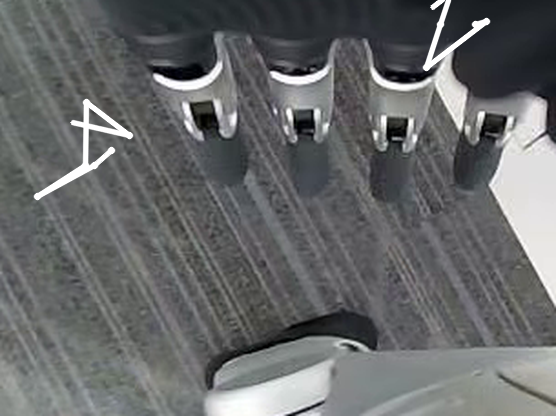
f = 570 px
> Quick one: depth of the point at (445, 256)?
Roughly 64.1 cm
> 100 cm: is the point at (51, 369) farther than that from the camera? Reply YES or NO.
NO
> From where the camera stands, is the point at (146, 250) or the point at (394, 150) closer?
The point at (394, 150)
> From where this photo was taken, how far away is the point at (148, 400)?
Roughly 61.5 cm
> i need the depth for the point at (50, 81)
Roughly 66.7 cm
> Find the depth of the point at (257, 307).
Roughly 62.7 cm
